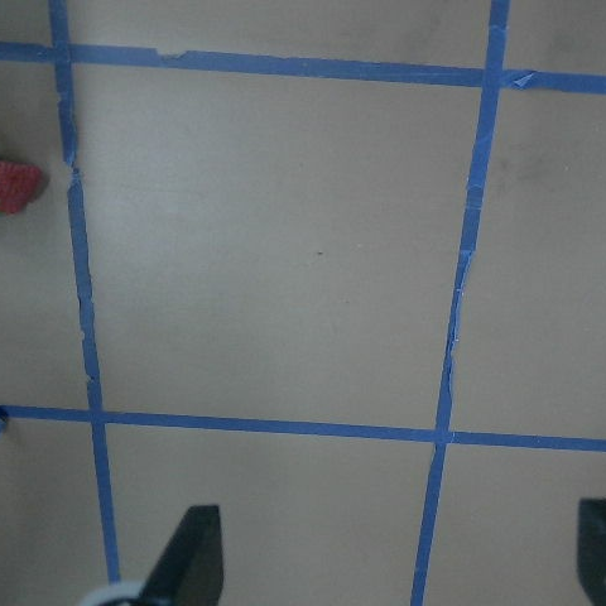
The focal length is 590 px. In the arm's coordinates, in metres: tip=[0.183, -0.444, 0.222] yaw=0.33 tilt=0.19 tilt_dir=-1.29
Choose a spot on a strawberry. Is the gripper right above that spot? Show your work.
Strawberry: pixel (3, 186)
Spot straight below the gripper: (375, 291)
Gap right in the image ≈ -0.214 m
Gap up in the image ≈ 0.075 m
Image right, in the arm's axes = (cos(yaw), sin(yaw)) = (cos(0.33), sin(0.33)) = (0.946, 0.324)
Image up, in the arm's axes = (-sin(yaw), cos(yaw)) = (-0.324, 0.946)
Move = gap right × image right + gap up × image up = -0.214 × (0.946, 0.324) + 0.075 × (-0.324, 0.946) = (-0.227, 0.002) m
Target = tip + move = (0.183, -0.444) + (-0.227, 0.002) = (-0.044, -0.442) m
Distance to move = √((-0.227)² + 0.002²) = 0.227 m
Lined up (within 0.02 m)? 0.227 ≥ 0.02, so no
